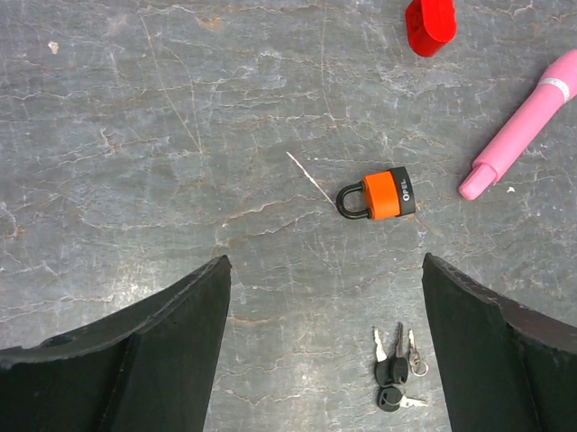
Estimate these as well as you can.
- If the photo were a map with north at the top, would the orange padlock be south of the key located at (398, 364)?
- No
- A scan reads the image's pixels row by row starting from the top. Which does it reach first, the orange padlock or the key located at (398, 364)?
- The orange padlock
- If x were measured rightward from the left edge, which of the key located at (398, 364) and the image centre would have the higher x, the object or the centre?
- The object
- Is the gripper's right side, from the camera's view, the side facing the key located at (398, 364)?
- Yes
